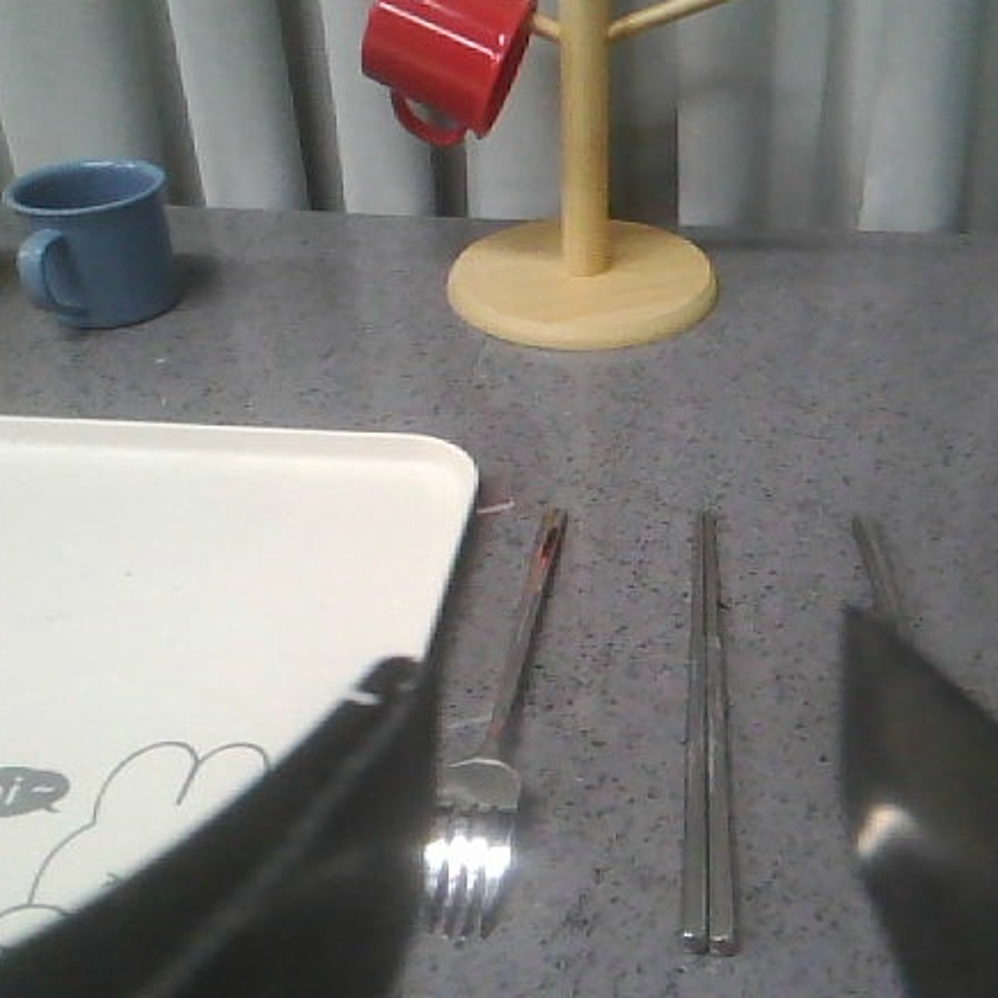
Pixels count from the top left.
Input: After a top-bottom mirror of this image, would the part of the tray at pixel (138, 603) sit in the right or left half?
(A) left
(B) right
Output: A
Input: If an object sitting exactly at the photo's centre swapped places with the tray at pixel (138, 603), which way would the tray at pixel (138, 603) move, left or right?
(A) left
(B) right
Output: B
